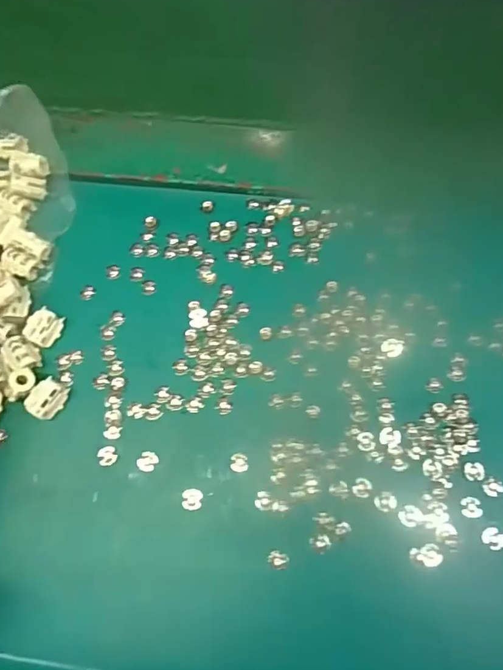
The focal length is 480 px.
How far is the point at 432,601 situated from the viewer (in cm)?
25.5

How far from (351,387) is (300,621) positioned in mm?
131

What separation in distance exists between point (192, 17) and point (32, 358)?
40.6cm

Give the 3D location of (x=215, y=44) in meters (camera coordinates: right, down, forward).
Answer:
(-0.039, -0.312, 0.514)

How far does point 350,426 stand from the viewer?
11.22 inches

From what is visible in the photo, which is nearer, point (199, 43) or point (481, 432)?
point (481, 432)

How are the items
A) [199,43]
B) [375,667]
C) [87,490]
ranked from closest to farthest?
[375,667]
[87,490]
[199,43]

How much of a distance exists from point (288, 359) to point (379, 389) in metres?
0.058

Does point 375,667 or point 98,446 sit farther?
point 98,446

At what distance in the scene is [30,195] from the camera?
32.9 cm

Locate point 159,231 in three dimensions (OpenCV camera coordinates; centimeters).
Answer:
(-6.3, -7.2, 33.2)

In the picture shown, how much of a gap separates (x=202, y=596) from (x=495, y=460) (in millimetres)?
182

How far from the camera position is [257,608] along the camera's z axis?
258 millimetres

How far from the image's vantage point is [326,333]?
30.4 cm

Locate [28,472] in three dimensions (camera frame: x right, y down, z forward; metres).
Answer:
(-0.131, 0.081, 0.283)

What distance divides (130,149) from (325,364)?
20.8 centimetres

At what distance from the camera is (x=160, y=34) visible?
498 millimetres

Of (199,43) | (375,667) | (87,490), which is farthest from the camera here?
(199,43)

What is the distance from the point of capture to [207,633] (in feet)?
0.834

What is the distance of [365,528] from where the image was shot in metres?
0.267

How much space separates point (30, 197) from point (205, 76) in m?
0.289

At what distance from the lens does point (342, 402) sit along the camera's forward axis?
11.39 inches

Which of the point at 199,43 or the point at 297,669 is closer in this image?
the point at 297,669
